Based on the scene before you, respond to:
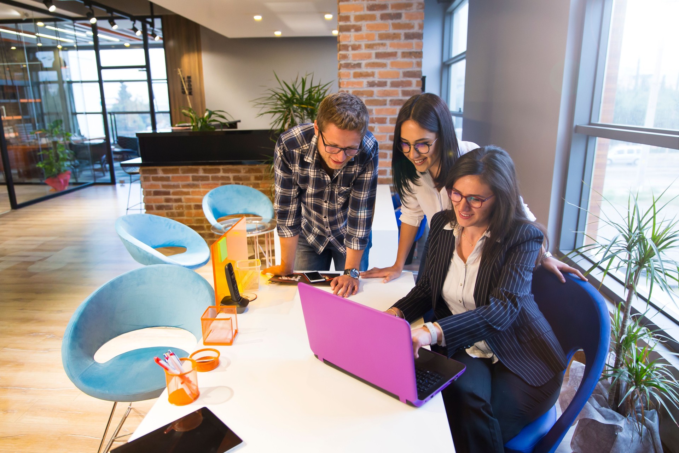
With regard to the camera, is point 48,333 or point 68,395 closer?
point 68,395

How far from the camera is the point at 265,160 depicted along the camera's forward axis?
16.9 ft

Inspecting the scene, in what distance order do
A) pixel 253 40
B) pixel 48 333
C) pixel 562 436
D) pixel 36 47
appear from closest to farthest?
pixel 562 436 < pixel 48 333 < pixel 36 47 < pixel 253 40

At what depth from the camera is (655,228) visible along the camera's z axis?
1766 millimetres

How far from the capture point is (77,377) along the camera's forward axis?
5.36 feet

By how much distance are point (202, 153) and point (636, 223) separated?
174 inches

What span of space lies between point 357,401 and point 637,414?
4.21 feet

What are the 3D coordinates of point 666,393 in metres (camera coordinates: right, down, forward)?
(1.32, 0.67, 1.77)

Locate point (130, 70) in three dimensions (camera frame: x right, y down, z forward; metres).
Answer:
(-4.40, -3.27, 9.23)

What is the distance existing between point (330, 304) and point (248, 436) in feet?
1.23

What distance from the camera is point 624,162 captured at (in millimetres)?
2340

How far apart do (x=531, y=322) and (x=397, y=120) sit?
92cm

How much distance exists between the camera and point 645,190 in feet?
7.13

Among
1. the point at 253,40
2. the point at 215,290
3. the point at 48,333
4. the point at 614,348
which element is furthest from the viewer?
the point at 253,40

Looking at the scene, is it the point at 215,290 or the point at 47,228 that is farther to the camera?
the point at 47,228

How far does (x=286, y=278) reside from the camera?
1925 millimetres

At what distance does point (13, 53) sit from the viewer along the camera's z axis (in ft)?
23.0

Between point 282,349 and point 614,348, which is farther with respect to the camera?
point 614,348

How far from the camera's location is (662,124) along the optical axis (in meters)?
2.02

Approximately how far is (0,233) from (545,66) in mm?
6675

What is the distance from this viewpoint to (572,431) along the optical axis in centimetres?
210

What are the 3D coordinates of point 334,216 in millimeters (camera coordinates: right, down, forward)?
(-26, -46, 2088)

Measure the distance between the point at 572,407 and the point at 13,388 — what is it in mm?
3027
